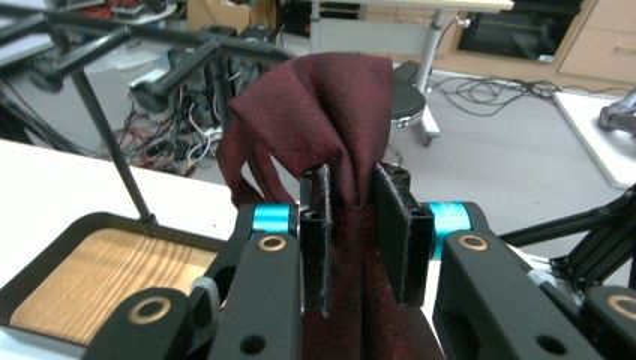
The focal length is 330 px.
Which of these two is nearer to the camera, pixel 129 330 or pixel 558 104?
pixel 129 330

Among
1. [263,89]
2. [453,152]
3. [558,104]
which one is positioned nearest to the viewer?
[263,89]

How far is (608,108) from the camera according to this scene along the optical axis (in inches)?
65.47

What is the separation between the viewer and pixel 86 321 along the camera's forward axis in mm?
224

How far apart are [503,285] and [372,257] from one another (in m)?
0.05

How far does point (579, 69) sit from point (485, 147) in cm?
107.1

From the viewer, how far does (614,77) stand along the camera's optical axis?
78.49 inches

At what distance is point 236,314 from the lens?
0.164 feet

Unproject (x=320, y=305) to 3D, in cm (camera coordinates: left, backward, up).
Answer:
(-0.1, -8.4, -3.2)

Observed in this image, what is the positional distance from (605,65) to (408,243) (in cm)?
266.1

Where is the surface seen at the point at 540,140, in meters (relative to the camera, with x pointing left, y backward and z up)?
(-1.151, -1.672, 0.203)

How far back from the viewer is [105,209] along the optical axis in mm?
316

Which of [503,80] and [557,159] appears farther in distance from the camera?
[503,80]

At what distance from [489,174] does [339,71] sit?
59.96 inches

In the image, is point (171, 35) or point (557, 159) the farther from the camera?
point (557, 159)

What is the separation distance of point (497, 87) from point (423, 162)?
1.09m

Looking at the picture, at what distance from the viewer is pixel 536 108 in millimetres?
1937

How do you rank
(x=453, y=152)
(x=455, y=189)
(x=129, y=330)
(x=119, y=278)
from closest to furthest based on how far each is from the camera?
(x=129, y=330) < (x=119, y=278) < (x=455, y=189) < (x=453, y=152)

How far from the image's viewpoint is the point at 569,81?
2082mm

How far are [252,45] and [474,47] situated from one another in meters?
2.43

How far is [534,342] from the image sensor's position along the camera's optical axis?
0.04 metres

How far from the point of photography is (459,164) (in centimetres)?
148.3

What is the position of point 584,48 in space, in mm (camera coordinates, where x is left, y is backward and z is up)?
(-1606, -1953, 789)
